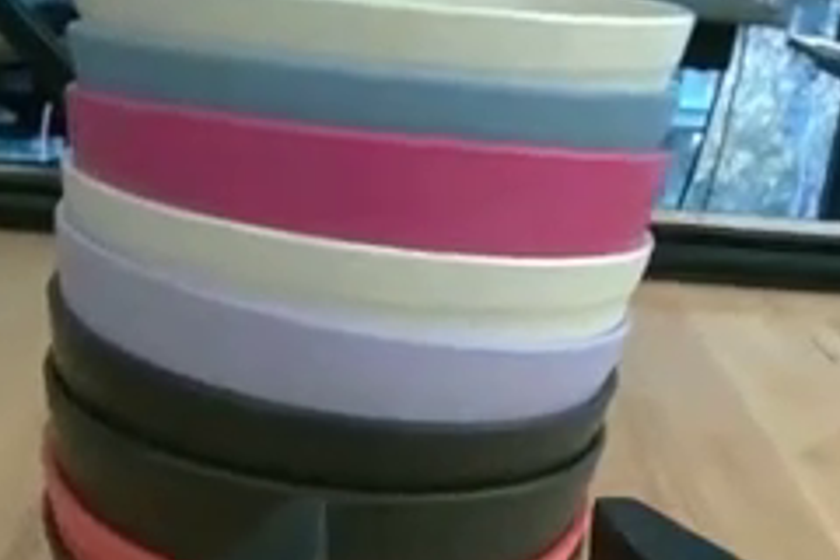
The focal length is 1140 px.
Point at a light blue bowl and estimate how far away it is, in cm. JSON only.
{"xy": [330, 92], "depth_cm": 21.1}
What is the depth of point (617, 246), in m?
0.238
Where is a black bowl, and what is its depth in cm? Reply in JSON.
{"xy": [323, 449], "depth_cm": 23.0}
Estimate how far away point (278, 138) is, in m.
0.215
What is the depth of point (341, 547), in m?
0.235
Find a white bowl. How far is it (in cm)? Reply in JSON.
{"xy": [309, 5], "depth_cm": 20.7}
